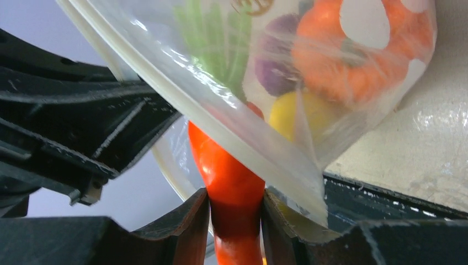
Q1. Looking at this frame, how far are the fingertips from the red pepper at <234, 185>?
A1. about 0.034 meters

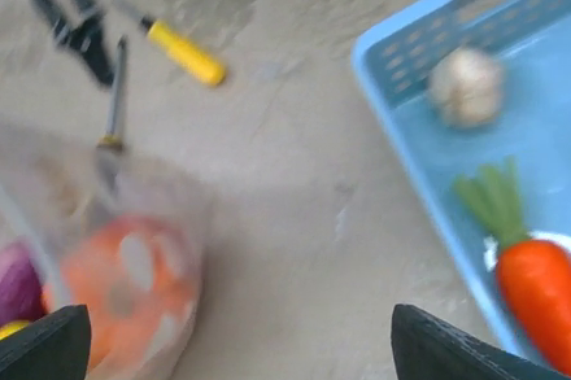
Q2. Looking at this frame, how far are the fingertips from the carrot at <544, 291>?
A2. about 0.218 meters

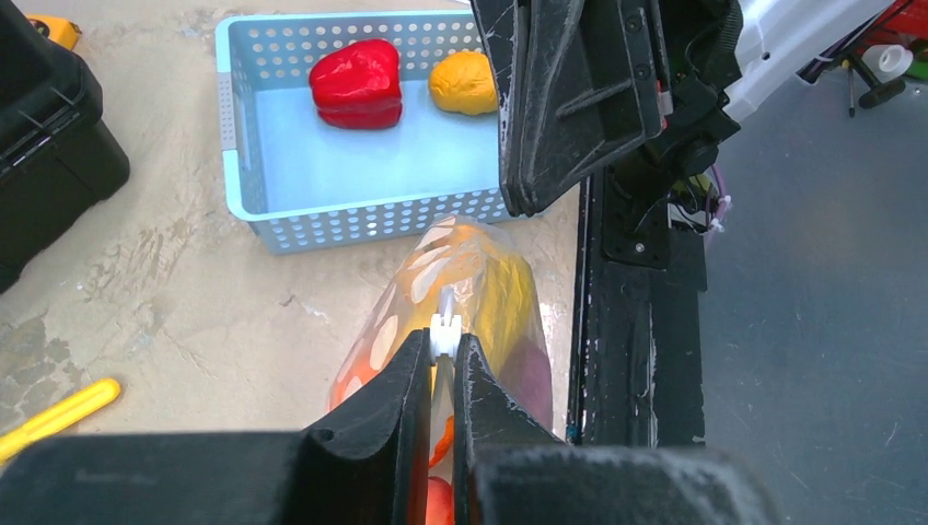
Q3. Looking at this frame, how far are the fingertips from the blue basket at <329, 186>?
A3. about 0.348 meters

